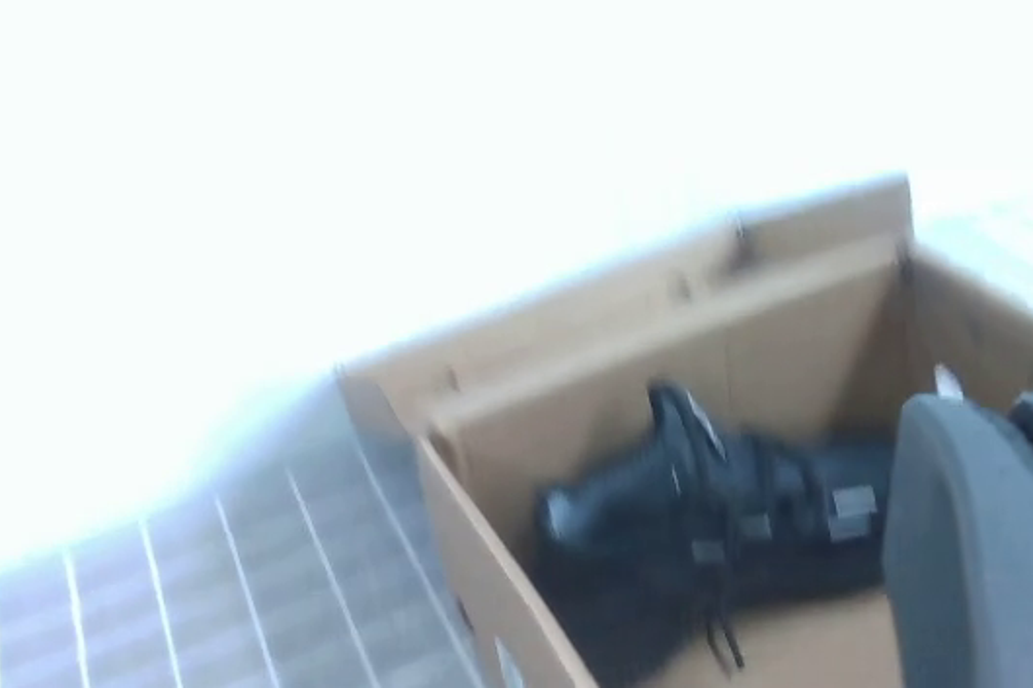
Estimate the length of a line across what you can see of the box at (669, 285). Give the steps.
Actual span ~ 37.2 cm
Endpoints: (350, 410), (909, 192)
Span in pixels = sqrt((909 - 350)**2 + (410 - 192)**2) = 600 px
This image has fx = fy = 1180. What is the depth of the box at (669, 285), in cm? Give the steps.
Depth = focal length * actual span / span in pixels = 1180 * 37.2 / 600 = 73.2 cm
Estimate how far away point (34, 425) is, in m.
0.72
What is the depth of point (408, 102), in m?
0.73
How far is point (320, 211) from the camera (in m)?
0.73
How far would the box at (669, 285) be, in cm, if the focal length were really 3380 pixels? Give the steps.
Depth = focal length * actual span / span in pixels = 3380 * 37.2 / 600 = 209.6 cm
